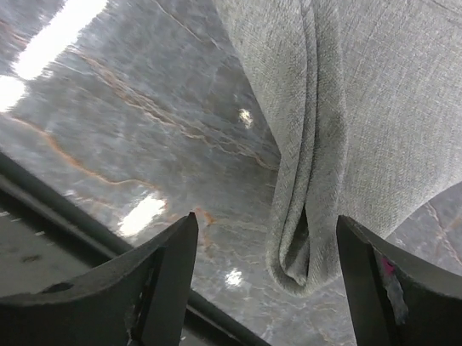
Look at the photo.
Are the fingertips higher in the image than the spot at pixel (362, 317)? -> Yes.
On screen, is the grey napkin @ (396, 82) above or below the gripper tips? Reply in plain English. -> In the image, the grey napkin @ (396, 82) is above the gripper tips.
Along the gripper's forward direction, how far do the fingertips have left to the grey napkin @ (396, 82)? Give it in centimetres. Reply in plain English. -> Approximately 7.3 centimeters.
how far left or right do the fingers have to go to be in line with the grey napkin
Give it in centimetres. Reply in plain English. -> 7.0 centimeters right, roughly.
